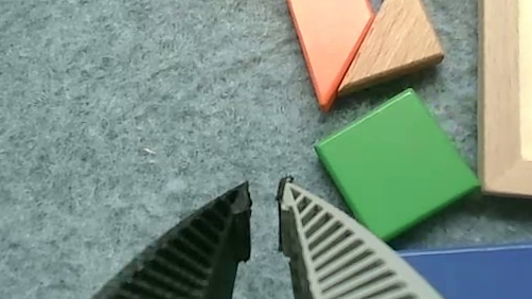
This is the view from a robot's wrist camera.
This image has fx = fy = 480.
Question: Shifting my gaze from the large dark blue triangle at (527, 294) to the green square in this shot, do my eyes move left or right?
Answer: left

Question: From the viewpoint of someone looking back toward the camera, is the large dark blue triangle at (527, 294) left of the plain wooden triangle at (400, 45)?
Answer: yes

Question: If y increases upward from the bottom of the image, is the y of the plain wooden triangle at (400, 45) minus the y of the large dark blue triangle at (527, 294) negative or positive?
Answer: positive

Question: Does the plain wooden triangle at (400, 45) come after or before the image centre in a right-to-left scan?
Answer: before

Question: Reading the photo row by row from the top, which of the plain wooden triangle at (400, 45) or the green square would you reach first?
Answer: the plain wooden triangle

